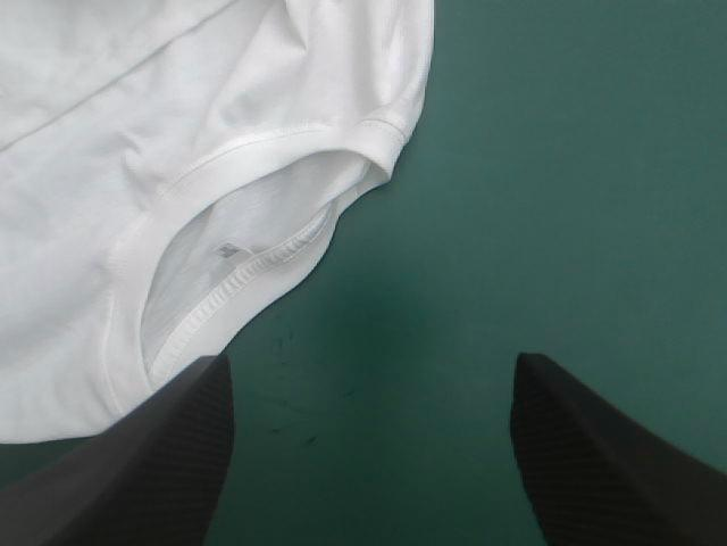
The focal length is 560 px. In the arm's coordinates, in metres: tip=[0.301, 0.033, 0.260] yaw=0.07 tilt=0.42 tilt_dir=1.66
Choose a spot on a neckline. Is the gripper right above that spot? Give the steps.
Neckline: at (244, 245)
Going straight down, the gripper lands at: (366, 324)
Error right in the picture ≈ -0.066 m
Error up in the picture ≈ 0.042 m
Picture right, in the arm's axes = (cos(yaw), sin(yaw)) = (cos(0.07), sin(0.07)) = (0.998, 0.070)
Picture up, in the arm's axes = (-sin(yaw), cos(yaw)) = (-0.070, 0.998)
Move = error right × picture right + error up × picture up = -0.066 × (0.998, 0.070) + 0.042 × (-0.070, 0.998) = (-0.069, 0.037) m
New position = tip + move = (0.301, 0.033) + (-0.069, 0.037) = (0.232, 0.070) m
Length of the move = √((-0.069)² + 0.037²) = 0.078 m
Lined up (within 0.02 m)? 0.078 ≥ 0.02, so no
